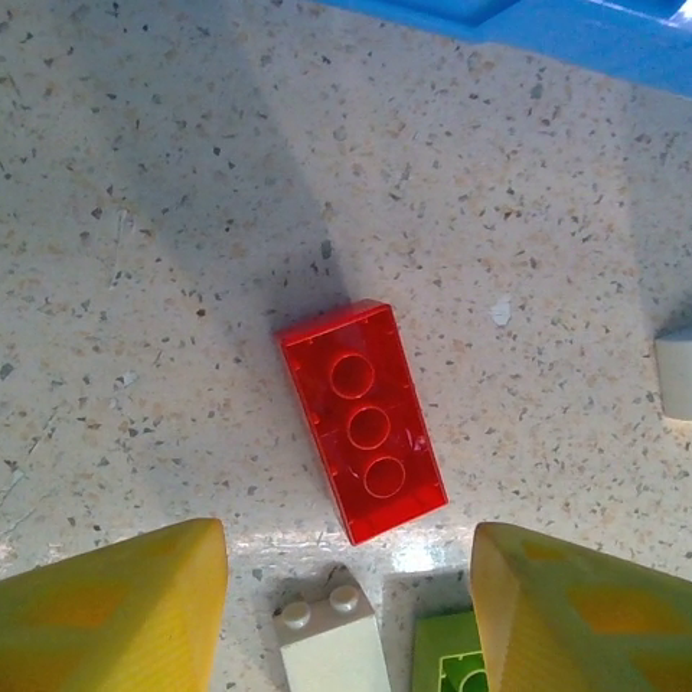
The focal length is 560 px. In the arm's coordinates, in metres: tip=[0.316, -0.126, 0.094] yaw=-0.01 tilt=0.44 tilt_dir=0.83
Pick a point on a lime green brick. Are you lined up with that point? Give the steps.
Lime green brick: at (449, 656)
Spot straight below the gripper: (268, 419)
Error right in the image ≈ 0.053 m
Error up in the image ≈ -0.077 m
Image right, in the arm's axes = (cos(yaw), sin(yaw)) = (cos(-0.01), sin(-0.01)) = (1.000, -0.010)
Image up, in the arm's axes = (-sin(yaw), cos(yaw)) = (0.010, 1.000)
Move = error right * image right + error up * image up = 0.053 * (1.000, -0.010) + (-0.077) * (0.010, 1.000) = (0.052, -0.078) m
Target = tip + move = (0.316, -0.126) + (0.052, -0.078) = (0.368, -0.204) m
Length of the move = sqrt(0.052^2 + (-0.078)^2) = 0.094 m
Lined up (within 0.02 m)? 0.094 >= 0.02, so no
